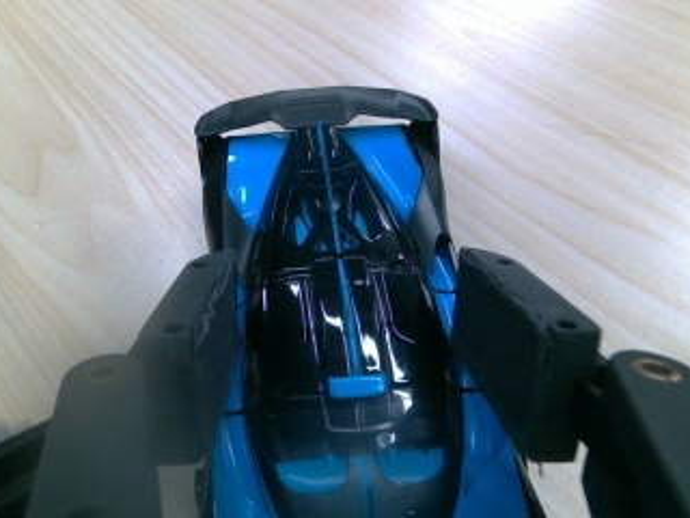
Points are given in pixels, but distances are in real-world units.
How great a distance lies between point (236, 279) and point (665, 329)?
0.404ft

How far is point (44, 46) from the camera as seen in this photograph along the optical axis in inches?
7.74

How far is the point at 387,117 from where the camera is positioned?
12.3 centimetres

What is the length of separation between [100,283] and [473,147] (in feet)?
0.443

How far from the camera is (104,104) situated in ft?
0.586

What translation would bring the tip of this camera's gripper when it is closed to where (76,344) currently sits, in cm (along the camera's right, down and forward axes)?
(-7.6, 1.8, 1.4)

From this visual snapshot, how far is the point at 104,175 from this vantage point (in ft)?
0.523

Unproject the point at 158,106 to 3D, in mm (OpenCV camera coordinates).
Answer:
(-74, -60, 179)

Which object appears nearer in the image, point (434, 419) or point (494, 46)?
point (434, 419)

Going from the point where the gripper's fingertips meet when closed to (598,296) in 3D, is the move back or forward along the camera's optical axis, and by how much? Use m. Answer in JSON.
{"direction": "forward", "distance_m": 0.032}

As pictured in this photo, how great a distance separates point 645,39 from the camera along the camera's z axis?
212mm

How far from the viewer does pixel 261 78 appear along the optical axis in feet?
0.622

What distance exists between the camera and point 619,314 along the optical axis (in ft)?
0.465

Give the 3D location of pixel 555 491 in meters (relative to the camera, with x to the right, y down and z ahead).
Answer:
(0.045, 0.050, 0.105)

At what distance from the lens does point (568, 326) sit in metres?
0.070

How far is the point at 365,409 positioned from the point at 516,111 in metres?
0.147

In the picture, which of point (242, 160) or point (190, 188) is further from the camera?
point (190, 188)

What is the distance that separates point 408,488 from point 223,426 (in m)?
0.033

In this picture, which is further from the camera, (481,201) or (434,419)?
(481,201)

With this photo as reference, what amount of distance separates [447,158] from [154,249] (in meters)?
0.105

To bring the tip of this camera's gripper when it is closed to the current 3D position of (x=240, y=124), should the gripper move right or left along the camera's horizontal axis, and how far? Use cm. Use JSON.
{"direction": "left", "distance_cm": 2.6}

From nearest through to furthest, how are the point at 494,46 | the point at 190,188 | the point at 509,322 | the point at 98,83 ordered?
the point at 509,322, the point at 190,188, the point at 98,83, the point at 494,46

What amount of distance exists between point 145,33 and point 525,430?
217 mm

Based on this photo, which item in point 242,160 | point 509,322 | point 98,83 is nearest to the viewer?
point 509,322

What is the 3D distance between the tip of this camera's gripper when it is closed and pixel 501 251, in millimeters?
63

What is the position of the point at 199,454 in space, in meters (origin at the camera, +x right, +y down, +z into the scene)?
(-0.022, 0.029, 0.068)

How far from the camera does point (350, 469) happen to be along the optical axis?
7.8 centimetres
